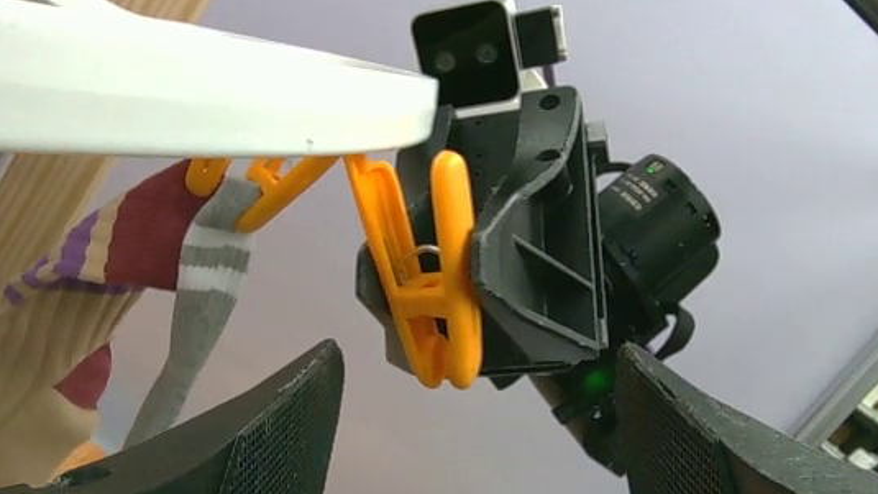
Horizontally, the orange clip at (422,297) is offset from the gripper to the left.
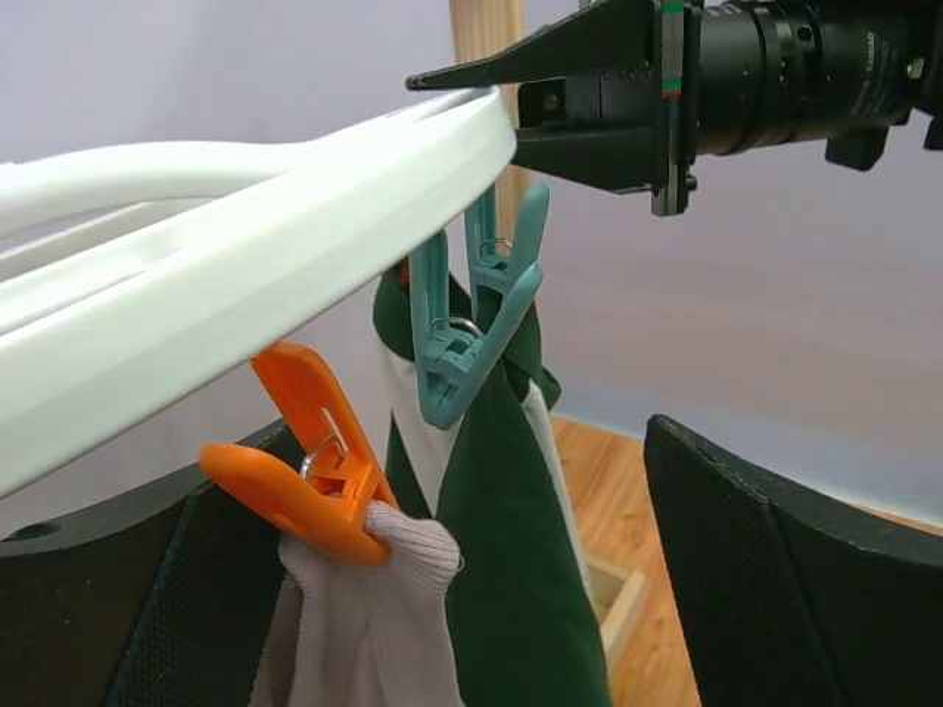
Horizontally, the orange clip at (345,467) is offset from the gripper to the left.
